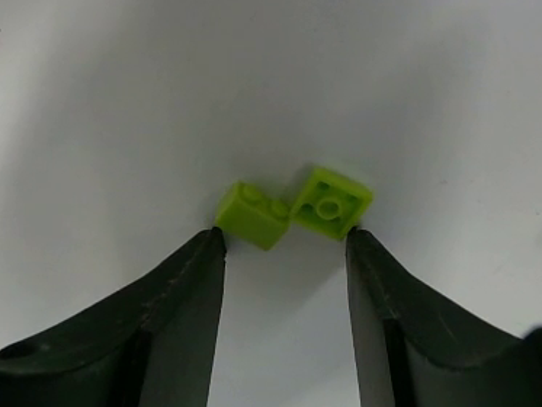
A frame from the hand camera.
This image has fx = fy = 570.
Query: Let me know the depth of the lime-green lego at (x=249, y=215). Say it as you would aloud.
Result: fourteen centimetres
